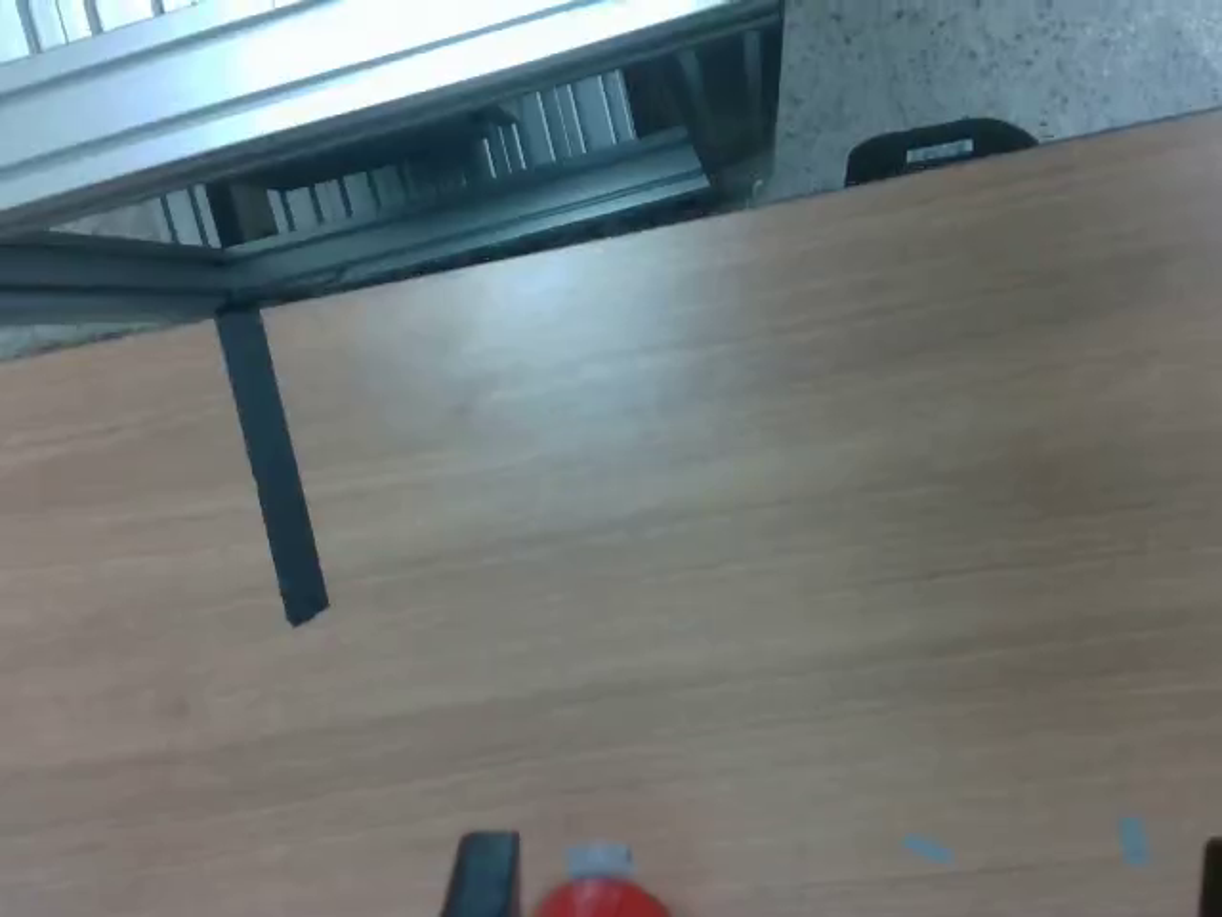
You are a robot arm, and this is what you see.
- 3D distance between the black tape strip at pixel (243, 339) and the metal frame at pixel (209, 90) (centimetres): 11.8
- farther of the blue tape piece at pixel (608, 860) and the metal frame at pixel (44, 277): metal frame
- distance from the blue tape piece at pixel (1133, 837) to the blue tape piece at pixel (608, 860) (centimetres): 24.8
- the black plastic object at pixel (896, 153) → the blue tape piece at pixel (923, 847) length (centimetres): 74.2
